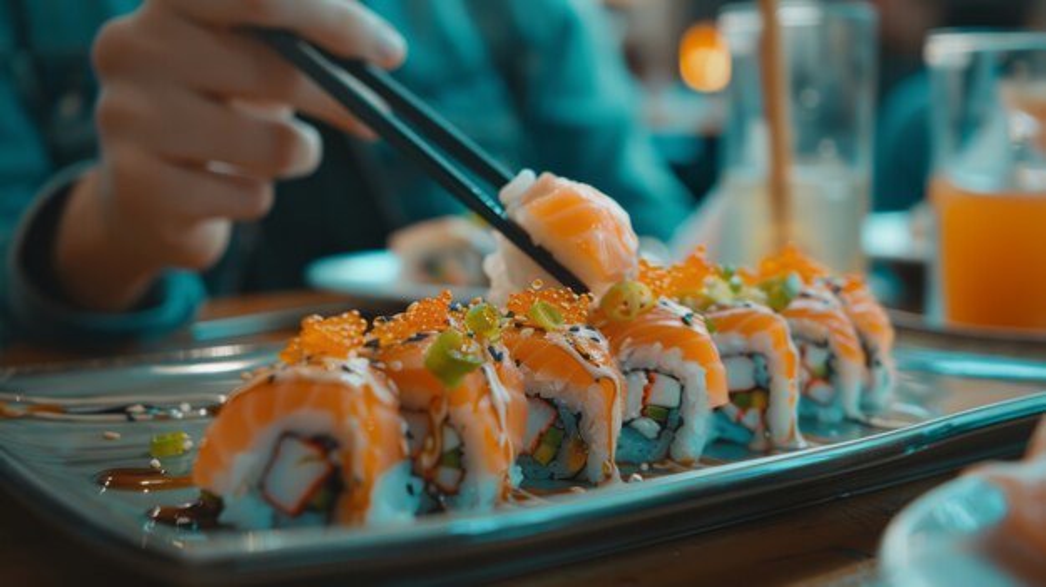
Find the depth of the black chopsticks at (x=416, y=142). Give it in inches. Reply in plain English.
From the viewpoint of this photo, the black chopsticks at (x=416, y=142) is 21.9 inches away.
Tell me which of the sushi roll at (x=311, y=440) and the point at (x=109, y=266) sits nearer to the lens. Reply in plain English.
Of the two, the sushi roll at (x=311, y=440) and the point at (x=109, y=266), the one nearest the camera is the sushi roll at (x=311, y=440).
Who's farther from the camera here, the point at (x=164, y=373) or the point at (x=460, y=447)? Reply in plain English.
Comparing the point at (x=460, y=447) and the point at (x=164, y=373), the more distant object is the point at (x=164, y=373).
